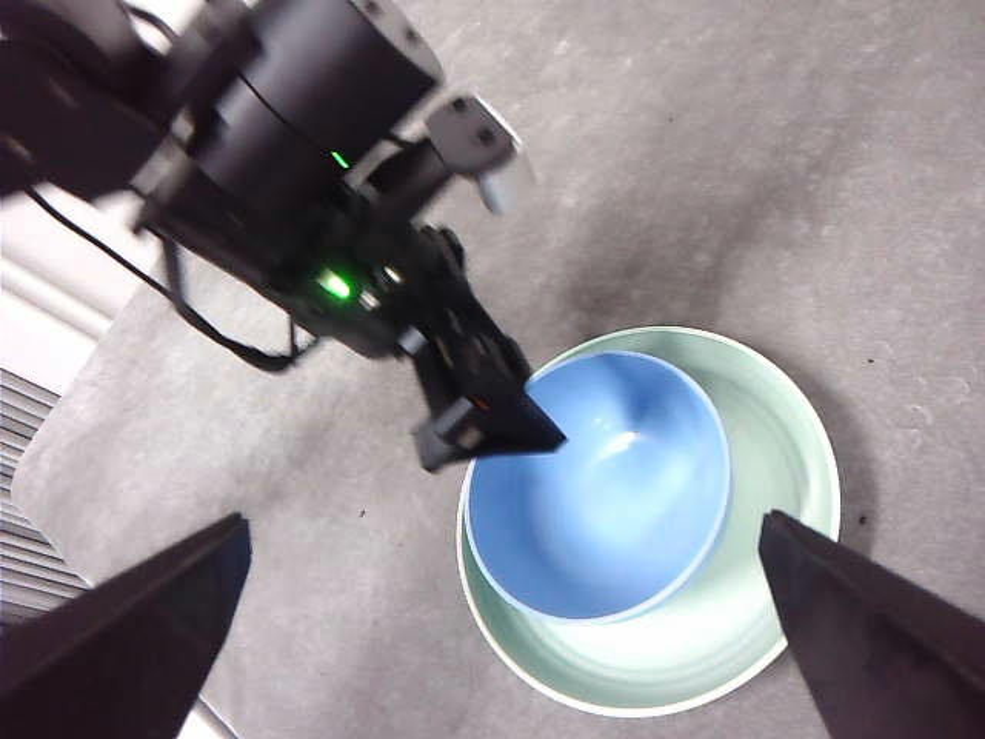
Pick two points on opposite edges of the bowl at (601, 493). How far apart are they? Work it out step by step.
Real size ≈ 13.5 cm
Opposite edges: (525, 610), (681, 372)
Apparent size = √((681 − 525)² + (610 − 372)²) = 285 px
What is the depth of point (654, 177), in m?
0.48
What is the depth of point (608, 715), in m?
0.32
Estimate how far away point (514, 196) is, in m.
0.28
